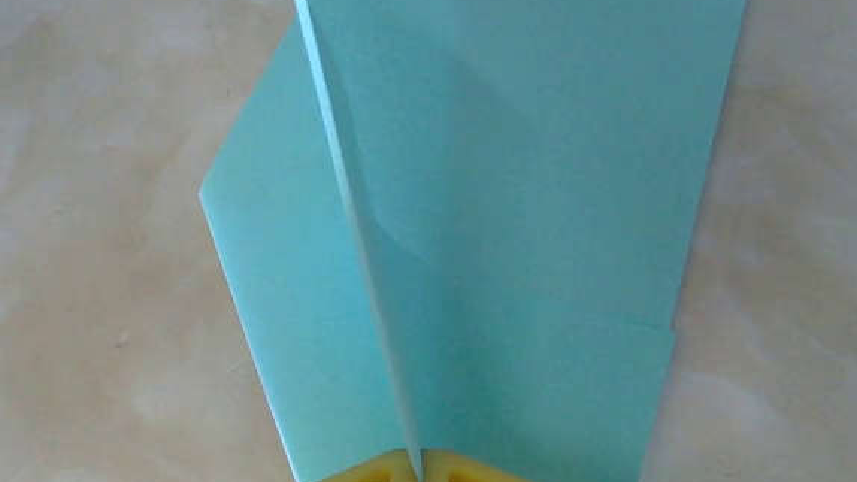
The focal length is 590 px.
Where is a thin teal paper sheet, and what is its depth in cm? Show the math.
Location: (509, 76)
Edges: (236, 127), (691, 225)
Apparent size = √((691 − 236)² + (225 − 127)²) = 465 px
Actual size ≈ 9.7 cm
Distance from the camera = focal length × actual size / apparent size = 590 × 9.7 / 465 = 12.3 cm
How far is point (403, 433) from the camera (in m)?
0.101
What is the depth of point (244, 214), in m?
0.123
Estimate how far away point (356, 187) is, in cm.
11.9
